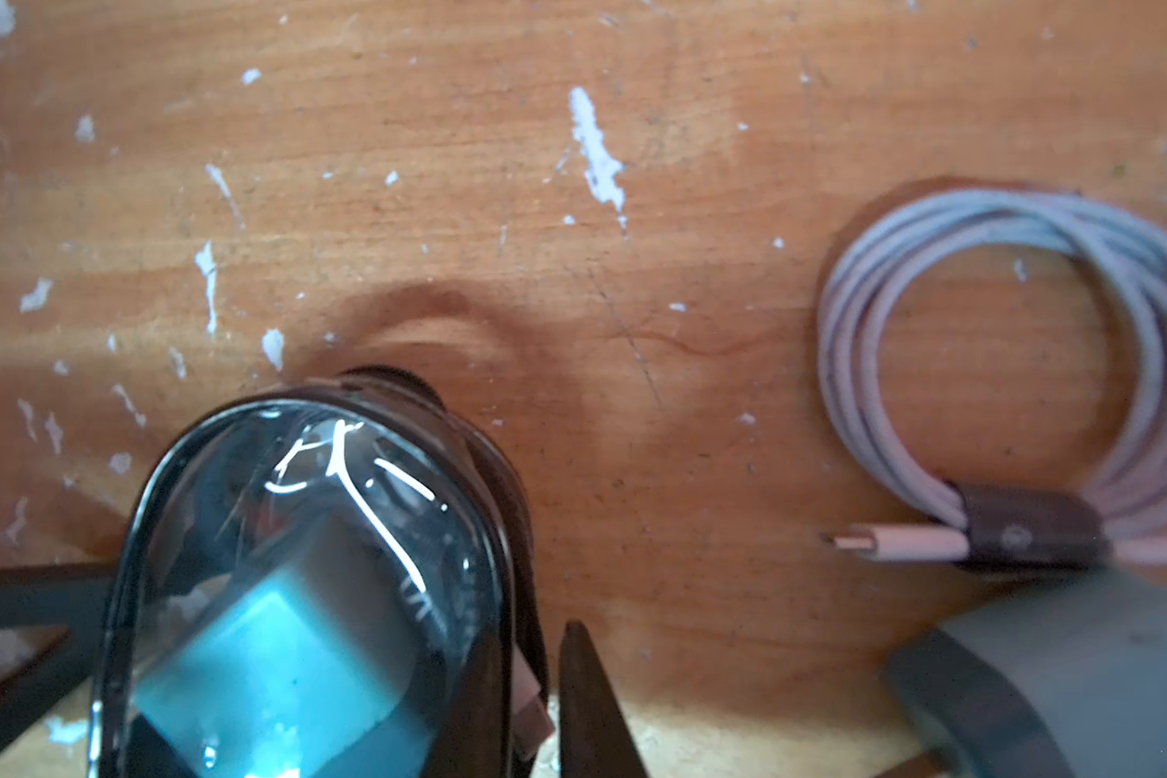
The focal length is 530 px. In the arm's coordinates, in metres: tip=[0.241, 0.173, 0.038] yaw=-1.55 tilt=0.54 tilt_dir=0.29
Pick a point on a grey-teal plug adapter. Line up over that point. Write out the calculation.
Grey-teal plug adapter: at (1108, 696)
Where the gripper would land: (538, 651)
Offset right in the picture ~ 0.090 m
Offset up in the picture ~ 0.000 m
Picture right, in the arm's axes = (cos(yaw), sin(yaw)) = (cos(-1.55), sin(-1.55)) = (0.021, -1.000)
Picture up, in the arm's axes = (-sin(yaw), cos(yaw)) = (1.000, 0.021)
Move = offset right * picture right + offset up * picture up = 0.090 * (0.021, -1.000) + 0.000 * (1.000, 0.021) = (0.002, -0.090) m
New position = tip + move = (0.241, 0.173) + (0.002, -0.090) = (0.243, 0.083) m
Length of the move = sqrt(0.002**2 + (-0.090)**2) = 0.090 m
Already lined up (within 0.02 m)? 0.090 >= 0.02, so no
